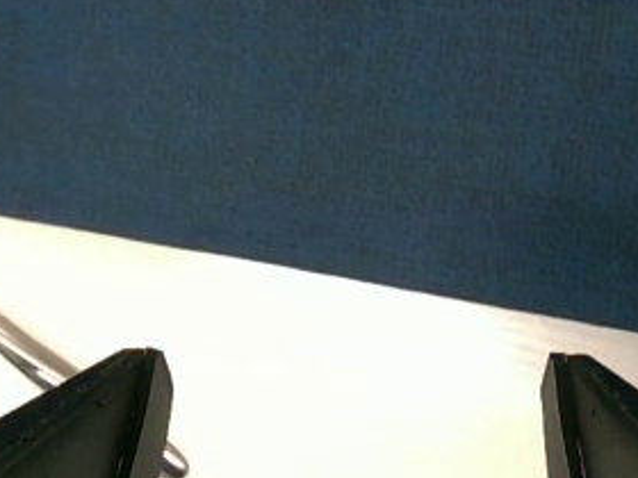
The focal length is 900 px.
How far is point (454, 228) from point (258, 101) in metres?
0.071

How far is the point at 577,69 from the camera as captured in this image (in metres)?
0.232

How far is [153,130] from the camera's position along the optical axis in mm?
291

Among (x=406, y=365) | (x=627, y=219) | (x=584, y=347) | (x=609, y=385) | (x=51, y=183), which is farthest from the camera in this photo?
(x=51, y=183)

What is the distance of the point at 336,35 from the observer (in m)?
0.257

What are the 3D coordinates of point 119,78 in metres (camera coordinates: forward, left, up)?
(0.290, 0.063, 0.051)

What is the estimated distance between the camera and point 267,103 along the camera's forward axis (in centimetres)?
27.2

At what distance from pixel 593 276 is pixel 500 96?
0.184 feet

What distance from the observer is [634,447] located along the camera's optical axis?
9.9cm

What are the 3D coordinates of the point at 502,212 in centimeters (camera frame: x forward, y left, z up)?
(25.0, -5.2, 0.7)

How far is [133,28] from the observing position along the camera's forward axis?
283 mm

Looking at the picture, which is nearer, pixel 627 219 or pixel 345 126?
pixel 627 219

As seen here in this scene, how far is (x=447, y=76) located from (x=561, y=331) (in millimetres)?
81

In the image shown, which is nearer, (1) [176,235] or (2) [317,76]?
(2) [317,76]

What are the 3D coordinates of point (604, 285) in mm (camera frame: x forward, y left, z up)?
(243, -79, -13)

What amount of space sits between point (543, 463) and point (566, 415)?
0.146 metres

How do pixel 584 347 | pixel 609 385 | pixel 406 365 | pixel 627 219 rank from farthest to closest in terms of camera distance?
pixel 406 365, pixel 584 347, pixel 627 219, pixel 609 385

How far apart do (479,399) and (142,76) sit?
146mm

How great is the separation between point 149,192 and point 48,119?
1.71 inches

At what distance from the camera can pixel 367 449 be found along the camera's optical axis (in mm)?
300

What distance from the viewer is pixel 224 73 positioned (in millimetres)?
275

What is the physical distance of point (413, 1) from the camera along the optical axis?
0.245 meters
